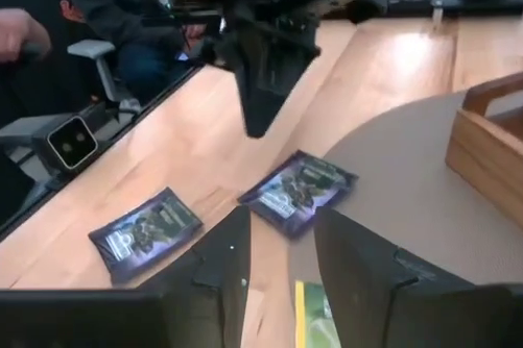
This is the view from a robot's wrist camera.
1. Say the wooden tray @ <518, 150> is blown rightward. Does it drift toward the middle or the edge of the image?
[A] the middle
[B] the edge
B
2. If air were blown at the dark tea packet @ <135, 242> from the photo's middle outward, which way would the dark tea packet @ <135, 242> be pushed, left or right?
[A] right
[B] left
B
